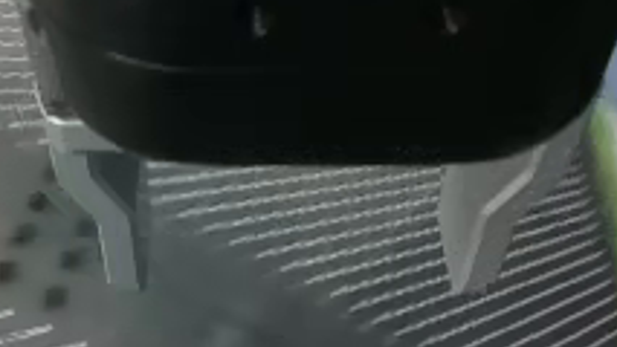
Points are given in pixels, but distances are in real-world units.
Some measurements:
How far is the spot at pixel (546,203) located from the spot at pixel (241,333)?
46.4 centimeters
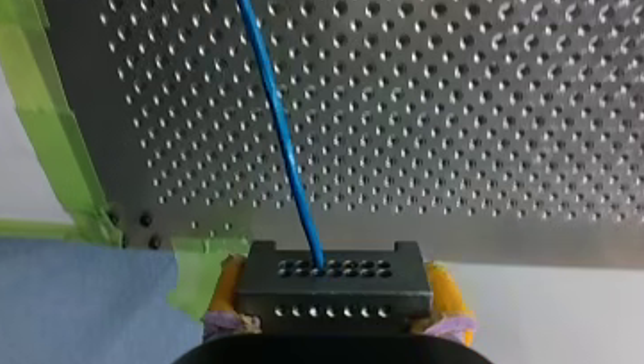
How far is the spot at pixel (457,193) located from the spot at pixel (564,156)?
8.3 centimeters
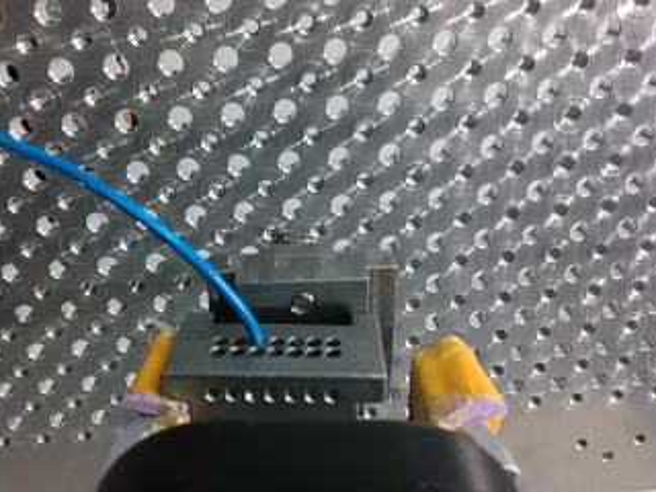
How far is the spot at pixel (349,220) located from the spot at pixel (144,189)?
8.4 centimeters
